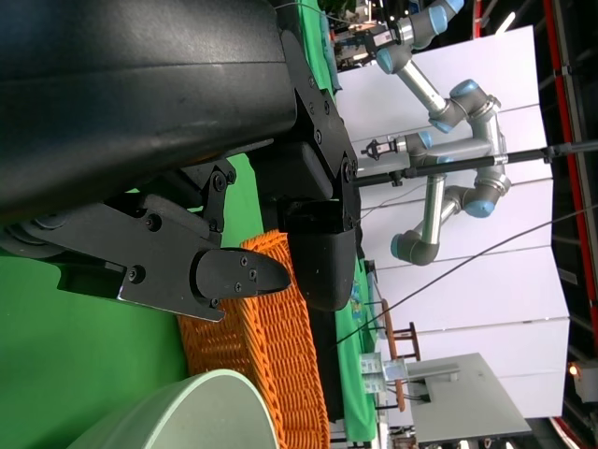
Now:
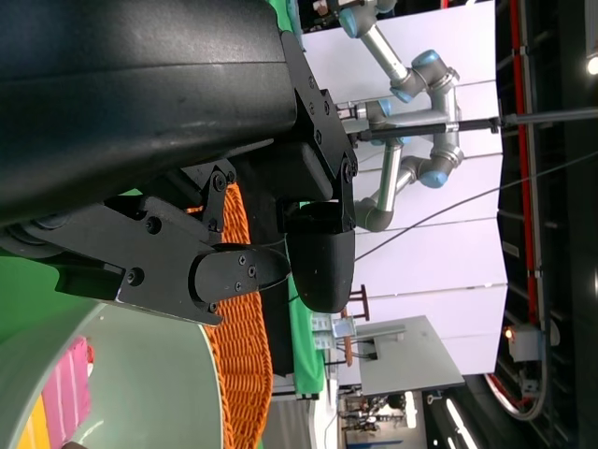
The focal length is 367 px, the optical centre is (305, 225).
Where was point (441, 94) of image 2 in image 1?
[482, 122]
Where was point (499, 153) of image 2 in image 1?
[549, 179]
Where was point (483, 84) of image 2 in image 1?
[526, 109]
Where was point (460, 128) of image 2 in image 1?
[509, 160]
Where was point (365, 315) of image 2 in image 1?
[416, 355]
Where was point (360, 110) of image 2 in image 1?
[399, 144]
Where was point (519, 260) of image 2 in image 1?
[578, 288]
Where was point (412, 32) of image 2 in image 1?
[448, 63]
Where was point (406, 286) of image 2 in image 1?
[456, 321]
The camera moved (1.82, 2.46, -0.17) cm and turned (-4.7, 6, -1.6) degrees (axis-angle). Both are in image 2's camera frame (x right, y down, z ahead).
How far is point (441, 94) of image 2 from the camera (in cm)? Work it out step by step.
Same point in image 1: (482, 122)
Lens distortion: small
Corrected for the turn = (482, 122) rotated by (4.7, -6, 1.6) degrees = (444, 98)
Shift in y = 98 - 94 = 4 px, too small to triangulate
Depth by eye ≈ 171.5 cm
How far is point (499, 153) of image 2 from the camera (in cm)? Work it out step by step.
Same point in image 1: (549, 179)
Lens distortion: small
Corrected for the turn = (549, 179) rotated by (4.7, -6, 1.6) degrees = (501, 158)
Shift in y = 158 - 153 = 5 px, too small to triangulate
Depth by eye ≈ 203.3 cm
